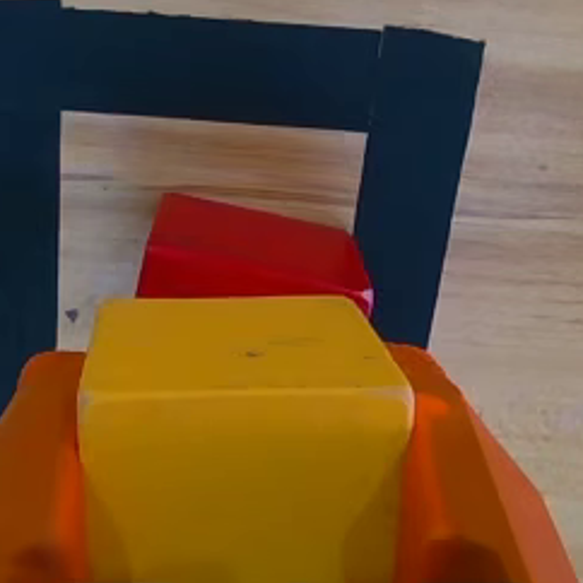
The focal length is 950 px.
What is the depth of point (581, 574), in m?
0.227
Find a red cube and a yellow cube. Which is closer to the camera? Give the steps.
Red cube: at (251, 246), depth: about 17.7 cm
Yellow cube: at (246, 420), depth: about 11.4 cm
Compare the depths: 11.4 < 17.7
Answer: yellow cube
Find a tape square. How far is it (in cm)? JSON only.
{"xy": [13, 210], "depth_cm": 20.0}
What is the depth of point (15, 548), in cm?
10.1
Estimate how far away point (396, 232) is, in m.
0.198
